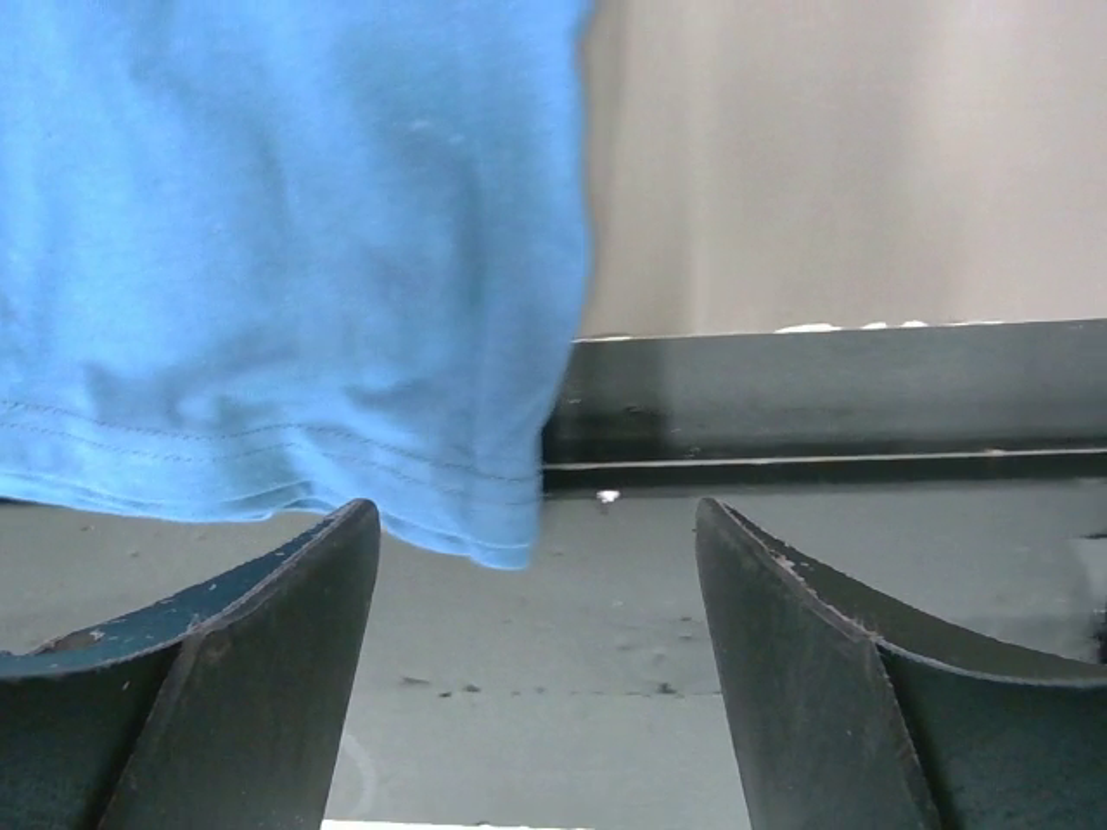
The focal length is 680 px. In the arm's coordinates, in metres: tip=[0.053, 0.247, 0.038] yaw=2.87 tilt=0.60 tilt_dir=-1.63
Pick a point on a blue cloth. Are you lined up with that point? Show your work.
Blue cloth: pixel (294, 220)
Going straight down, the gripper lands at: (557, 456)
Offset right in the picture: about -0.063 m
Offset up in the picture: about 0.060 m
Picture right, in the arm's axes = (cos(yaw), sin(yaw)) = (cos(2.87), sin(2.87)) = (-0.963, 0.268)
Picture up, in the arm's axes = (-sin(yaw), cos(yaw)) = (-0.268, -0.963)
Move = offset right * picture right + offset up * picture up = -0.063 * (-0.963, 0.268) + 0.060 * (-0.268, -0.963) = (0.045, -0.075) m
New position = tip + move = (0.053, 0.247) + (0.045, -0.075) = (0.098, 0.172) m
Distance to move = sqrt(0.045^2 + (-0.075)^2) = 0.087 m
Lined up (within 0.02 m)? 0.087 >= 0.02, so no
